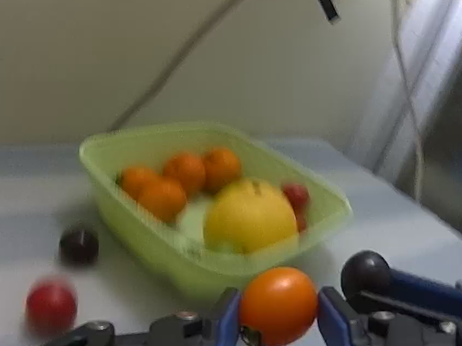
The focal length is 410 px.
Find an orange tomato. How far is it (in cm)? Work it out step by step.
Position in the image: (280, 302)
Edge pixels: (256, 331), (306, 275)
Apparent size = √((306 - 256)² + (331 - 275)²) = 75 px
Real size ≈ 2.8 cm
Depth = focal length · real size / apparent size = 410 · 2.8 / 75 = 15.3 cm
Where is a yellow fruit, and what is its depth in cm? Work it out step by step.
Position in the image: (249, 215)
Edge pixels: (203, 229), (289, 203)
Apparent size = √((289 - 203)² + (229 - 203)²) = 90 px
Real size ≈ 6.1 cm
Depth = focal length · real size / apparent size = 410 · 6.1 / 90 = 27.8 cm
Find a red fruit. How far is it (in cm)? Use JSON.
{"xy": [52, 306], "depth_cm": 18.4}
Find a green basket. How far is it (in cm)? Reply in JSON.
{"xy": [173, 252], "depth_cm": 22.0}
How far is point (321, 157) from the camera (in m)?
0.570
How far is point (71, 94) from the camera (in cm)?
36.1
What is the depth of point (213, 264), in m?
0.216
